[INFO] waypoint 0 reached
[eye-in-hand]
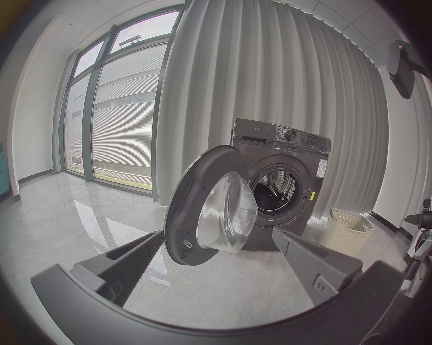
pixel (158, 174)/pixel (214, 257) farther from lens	pixel (158, 174)
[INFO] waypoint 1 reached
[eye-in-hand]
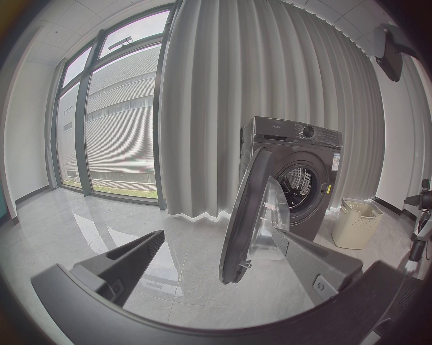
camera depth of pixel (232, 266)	18.6 centimetres
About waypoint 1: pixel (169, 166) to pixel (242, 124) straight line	69.2 centimetres
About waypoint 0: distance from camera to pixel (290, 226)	64.3 centimetres
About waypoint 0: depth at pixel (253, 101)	88.7 centimetres
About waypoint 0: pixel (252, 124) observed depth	53.9 centimetres
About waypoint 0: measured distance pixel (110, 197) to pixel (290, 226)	185.8 centimetres
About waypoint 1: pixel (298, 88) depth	78.7 centimetres
